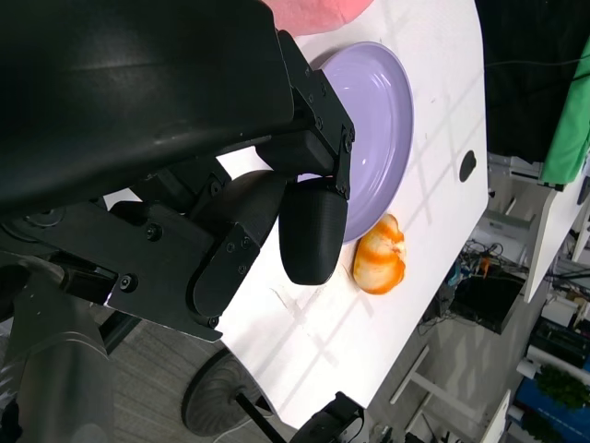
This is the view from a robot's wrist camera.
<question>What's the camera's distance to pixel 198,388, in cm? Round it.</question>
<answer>The camera is 138 cm from pixel 198,388.</answer>
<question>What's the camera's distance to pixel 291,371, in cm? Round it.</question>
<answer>The camera is 46 cm from pixel 291,371.</answer>
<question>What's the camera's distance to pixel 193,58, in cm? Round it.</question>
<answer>The camera is 7 cm from pixel 193,58.</answer>
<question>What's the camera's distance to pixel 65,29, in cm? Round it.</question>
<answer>The camera is 5 cm from pixel 65,29.</answer>
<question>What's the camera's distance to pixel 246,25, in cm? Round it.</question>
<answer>The camera is 8 cm from pixel 246,25.</answer>
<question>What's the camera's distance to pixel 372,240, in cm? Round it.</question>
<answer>The camera is 47 cm from pixel 372,240.</answer>
